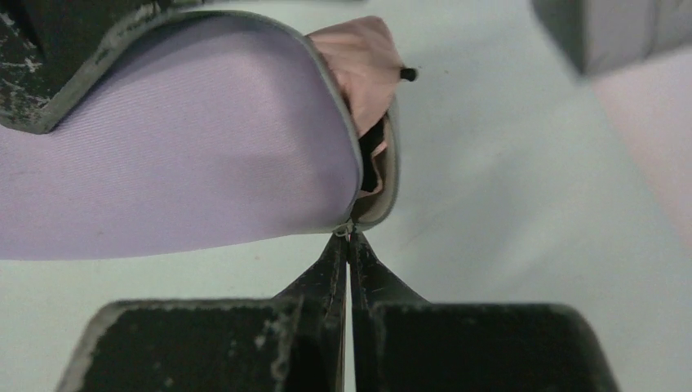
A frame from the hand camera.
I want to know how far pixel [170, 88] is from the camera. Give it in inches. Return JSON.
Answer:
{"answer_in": 4}
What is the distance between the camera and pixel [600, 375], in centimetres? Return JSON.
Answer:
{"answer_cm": 3}
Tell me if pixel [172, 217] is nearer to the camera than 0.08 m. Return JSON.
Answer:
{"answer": false}
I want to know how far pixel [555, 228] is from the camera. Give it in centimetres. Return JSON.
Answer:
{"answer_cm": 37}
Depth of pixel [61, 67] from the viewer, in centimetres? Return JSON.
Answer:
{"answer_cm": 9}
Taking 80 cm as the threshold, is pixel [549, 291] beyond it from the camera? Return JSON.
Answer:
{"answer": false}
